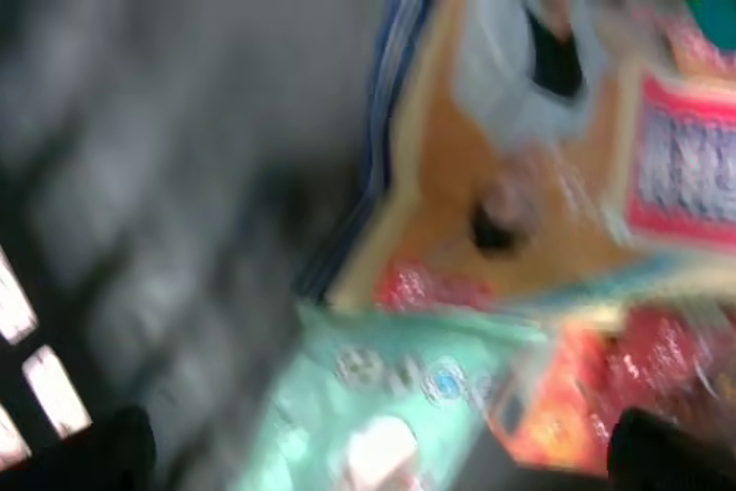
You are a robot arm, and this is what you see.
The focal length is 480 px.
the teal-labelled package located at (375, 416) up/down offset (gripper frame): down 1.3 inches
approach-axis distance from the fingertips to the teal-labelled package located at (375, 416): 1.6 inches
